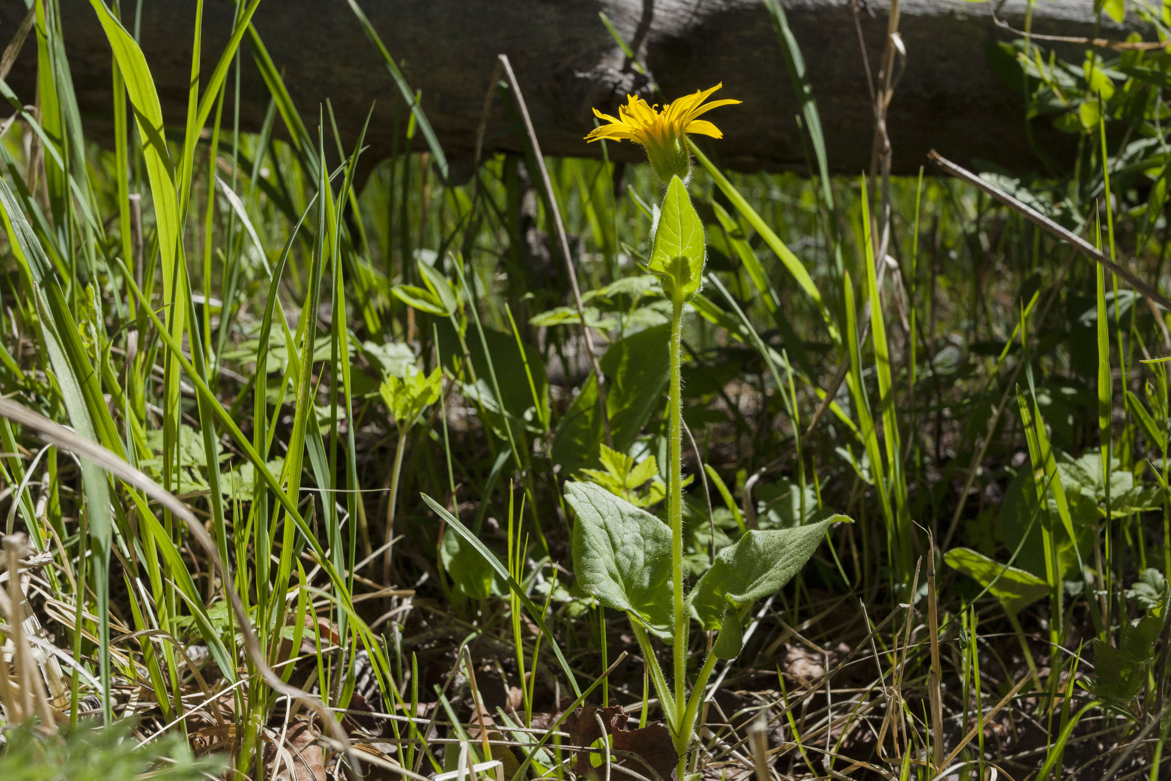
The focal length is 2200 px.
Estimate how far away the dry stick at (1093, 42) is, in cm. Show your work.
Edge pixels: (993, 8), (1162, 47)
Actual span ≈ 7.6 cm
Apparent span = sqrt((1162 - 993)^2 + (47 - 8)^2) = 173 px
Distance from the camera = focal length * actual span / apparent span = 2200 * 7.6 / 173 = 96.6 cm
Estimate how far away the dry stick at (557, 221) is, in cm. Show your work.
Edge pixels: (503, 53), (614, 444)
Actual span ≈ 17.3 cm
Apparent span = sqrt((614 - 503)^2 + (444 - 53)^2) = 406 px
Distance from the camera = focal length * actual span / apparent span = 2200 * 17.3 / 406 = 93.7 cm
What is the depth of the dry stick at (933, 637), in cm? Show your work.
Edge pixels: (929, 531), (938, 770)
Actual span ≈ 8.7 cm
Apparent span = sqrt((938 - 929)^2 + (770 - 531)^2) = 239 px
Distance from the camera = focal length * actual span / apparent span = 2200 * 8.7 / 239 = 80.1 cm
